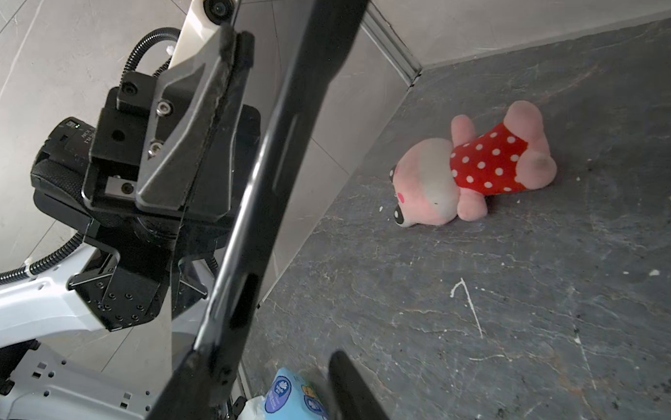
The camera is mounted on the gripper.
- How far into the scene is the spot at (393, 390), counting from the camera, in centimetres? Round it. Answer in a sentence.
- From where the picture was taken, the spot at (393, 390) is about 41 cm away.
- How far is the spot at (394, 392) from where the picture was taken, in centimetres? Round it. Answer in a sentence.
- The distance between the lens and the spot at (394, 392) is 41 cm.
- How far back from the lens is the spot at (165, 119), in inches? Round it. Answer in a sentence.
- The depth of the spot at (165, 119) is 5 in.
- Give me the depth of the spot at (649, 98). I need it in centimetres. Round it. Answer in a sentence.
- From the lens, the spot at (649, 98) is about 41 cm away.
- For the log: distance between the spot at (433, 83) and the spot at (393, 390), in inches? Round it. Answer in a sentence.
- Measured point to point, the spot at (433, 83) and the spot at (393, 390) are 22 in apart.
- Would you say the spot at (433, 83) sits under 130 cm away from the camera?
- yep
